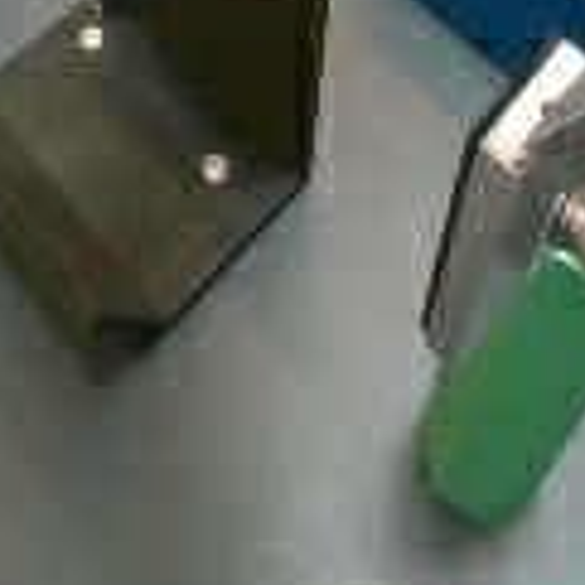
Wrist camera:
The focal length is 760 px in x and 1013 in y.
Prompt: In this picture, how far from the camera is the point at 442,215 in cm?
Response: roughly 29.7 centimeters

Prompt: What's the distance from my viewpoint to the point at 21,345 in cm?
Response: roughly 26.0 centimeters

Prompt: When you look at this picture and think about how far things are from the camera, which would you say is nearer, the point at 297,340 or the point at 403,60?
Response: the point at 297,340

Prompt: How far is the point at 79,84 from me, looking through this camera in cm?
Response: roughly 30.5 centimeters

